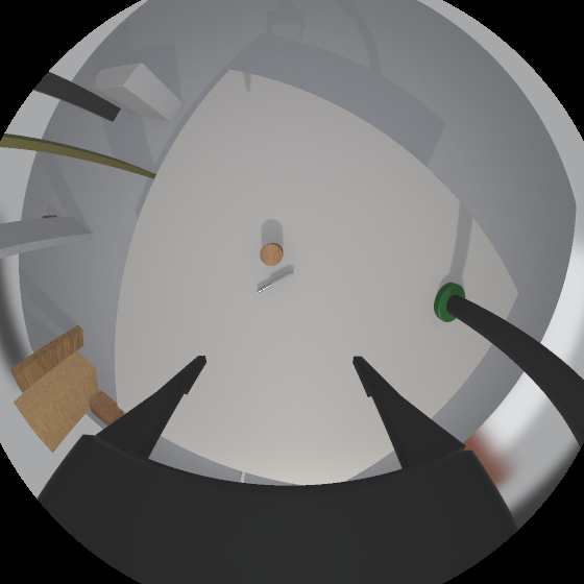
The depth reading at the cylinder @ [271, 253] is 31.8 cm.
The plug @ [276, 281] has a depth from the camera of 35.0 cm.
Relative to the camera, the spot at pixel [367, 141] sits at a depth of 28.7 cm.
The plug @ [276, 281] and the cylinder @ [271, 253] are 5.2 cm apart.
